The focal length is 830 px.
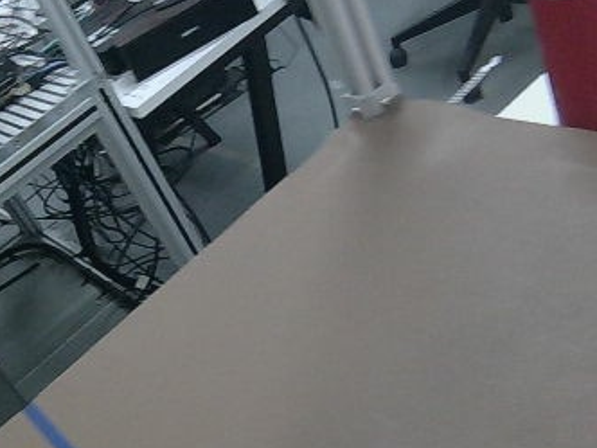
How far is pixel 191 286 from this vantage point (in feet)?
2.123

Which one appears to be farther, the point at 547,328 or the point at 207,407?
the point at 207,407

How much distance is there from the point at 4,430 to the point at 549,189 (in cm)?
42.1

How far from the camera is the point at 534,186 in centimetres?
57.9

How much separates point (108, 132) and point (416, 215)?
2.659ft

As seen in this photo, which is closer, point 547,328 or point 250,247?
point 547,328

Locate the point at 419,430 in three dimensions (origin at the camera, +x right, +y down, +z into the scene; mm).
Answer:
(65, 112, 464)

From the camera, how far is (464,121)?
0.669 meters

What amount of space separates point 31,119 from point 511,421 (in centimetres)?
91.4

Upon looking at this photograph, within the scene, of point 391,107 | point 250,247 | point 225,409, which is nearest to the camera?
point 225,409

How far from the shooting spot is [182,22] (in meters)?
1.343

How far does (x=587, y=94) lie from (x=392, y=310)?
0.213m

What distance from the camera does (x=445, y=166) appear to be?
25.05 inches

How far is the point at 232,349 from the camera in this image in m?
0.573

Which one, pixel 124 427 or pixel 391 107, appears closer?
pixel 124 427

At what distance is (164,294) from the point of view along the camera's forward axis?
655 mm

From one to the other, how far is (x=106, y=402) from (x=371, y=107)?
0.337 m

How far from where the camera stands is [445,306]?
0.528 meters

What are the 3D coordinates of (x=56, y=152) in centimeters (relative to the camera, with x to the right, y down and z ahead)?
(-36.0, -10.8, 121.4)

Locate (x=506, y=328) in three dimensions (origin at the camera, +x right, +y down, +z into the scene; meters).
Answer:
(0.118, 0.060, 0.496)

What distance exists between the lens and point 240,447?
0.504m

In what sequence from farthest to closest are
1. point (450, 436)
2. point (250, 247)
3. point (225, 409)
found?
point (250, 247)
point (225, 409)
point (450, 436)

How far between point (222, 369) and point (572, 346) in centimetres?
22.0
